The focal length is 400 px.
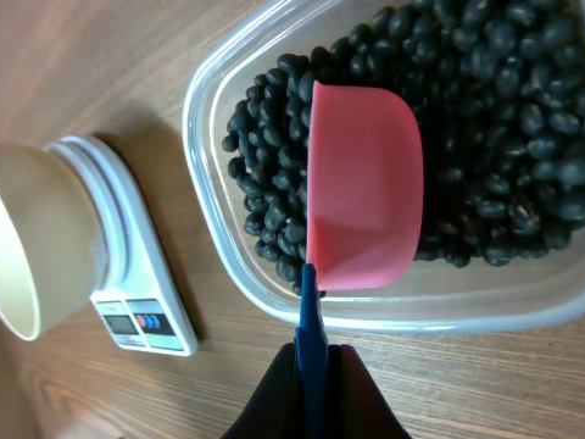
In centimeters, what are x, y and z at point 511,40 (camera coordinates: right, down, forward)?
(6.5, -5.3, 11.1)

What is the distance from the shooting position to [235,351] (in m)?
0.339

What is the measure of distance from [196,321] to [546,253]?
308 millimetres

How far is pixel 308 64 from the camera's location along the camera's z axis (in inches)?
5.92

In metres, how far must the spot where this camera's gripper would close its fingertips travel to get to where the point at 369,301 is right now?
0.059

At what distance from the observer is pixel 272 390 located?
2.75 inches

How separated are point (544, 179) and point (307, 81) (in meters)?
0.086

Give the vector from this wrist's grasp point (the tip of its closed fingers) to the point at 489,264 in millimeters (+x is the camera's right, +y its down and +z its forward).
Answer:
(62, -19, 38)

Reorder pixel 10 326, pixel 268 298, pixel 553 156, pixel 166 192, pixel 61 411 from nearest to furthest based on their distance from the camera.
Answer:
pixel 553 156 < pixel 268 298 < pixel 166 192 < pixel 10 326 < pixel 61 411

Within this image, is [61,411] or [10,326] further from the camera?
[61,411]

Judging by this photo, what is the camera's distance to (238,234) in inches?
7.22

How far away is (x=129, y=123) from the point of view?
0.340 meters

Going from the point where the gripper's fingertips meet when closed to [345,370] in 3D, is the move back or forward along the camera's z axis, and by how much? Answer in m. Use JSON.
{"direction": "back", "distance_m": 0.018}

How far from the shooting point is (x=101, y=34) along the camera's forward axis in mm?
328

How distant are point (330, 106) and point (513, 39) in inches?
2.25

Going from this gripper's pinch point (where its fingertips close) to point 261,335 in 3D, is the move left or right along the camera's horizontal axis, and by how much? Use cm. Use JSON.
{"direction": "left", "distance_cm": 3.0}

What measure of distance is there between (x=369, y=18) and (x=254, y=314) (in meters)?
0.230

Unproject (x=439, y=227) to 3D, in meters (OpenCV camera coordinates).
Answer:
(0.055, 0.003, 0.145)

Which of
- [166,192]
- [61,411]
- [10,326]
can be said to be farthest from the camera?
[61,411]

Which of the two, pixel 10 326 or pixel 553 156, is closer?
pixel 553 156

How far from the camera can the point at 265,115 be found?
0.526ft

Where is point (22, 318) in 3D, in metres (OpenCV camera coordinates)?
(-0.241, 0.089, 0.369)

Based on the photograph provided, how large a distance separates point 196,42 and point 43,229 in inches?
6.65

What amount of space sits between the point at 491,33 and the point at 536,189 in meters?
0.049

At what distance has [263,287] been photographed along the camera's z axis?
6.95 inches

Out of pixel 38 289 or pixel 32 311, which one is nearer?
pixel 38 289

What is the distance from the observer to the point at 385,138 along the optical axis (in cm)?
12.4
